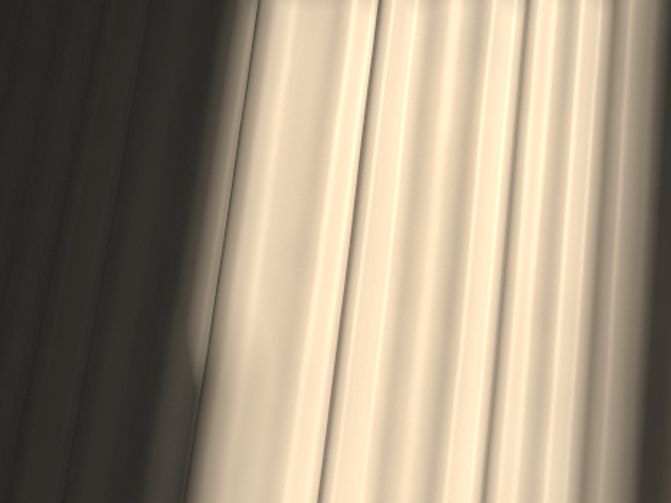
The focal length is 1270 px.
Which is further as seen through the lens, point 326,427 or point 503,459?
point 326,427

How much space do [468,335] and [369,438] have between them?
580 mm

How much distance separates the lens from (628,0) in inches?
205

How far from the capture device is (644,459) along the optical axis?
468cm

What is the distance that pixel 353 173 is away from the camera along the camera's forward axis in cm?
548

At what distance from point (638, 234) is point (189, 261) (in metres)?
1.92

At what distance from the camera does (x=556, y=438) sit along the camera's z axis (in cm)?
479

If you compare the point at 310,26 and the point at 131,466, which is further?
the point at 310,26

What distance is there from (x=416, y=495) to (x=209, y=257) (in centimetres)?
143

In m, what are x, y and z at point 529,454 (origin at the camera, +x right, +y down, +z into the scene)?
(0.75, 0.78, 4.81)

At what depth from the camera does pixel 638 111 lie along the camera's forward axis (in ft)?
16.7

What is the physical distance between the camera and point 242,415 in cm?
527

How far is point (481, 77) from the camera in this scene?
5.33 meters

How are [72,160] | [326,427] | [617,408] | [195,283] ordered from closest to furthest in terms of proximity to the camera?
[617,408] → [326,427] → [195,283] → [72,160]

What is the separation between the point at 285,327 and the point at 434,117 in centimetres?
108

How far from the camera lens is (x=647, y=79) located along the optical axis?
514cm

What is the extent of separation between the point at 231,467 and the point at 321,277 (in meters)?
0.86

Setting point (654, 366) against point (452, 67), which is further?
point (452, 67)

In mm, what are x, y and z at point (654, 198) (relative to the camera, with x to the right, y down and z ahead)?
(1276, -215, 4976)

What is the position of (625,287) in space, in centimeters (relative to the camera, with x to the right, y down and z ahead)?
(113, 14, 486)

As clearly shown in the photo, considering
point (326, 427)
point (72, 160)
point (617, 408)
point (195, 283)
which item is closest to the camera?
point (617, 408)

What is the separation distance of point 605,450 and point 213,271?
1900 millimetres

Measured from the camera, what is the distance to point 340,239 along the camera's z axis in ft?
17.7
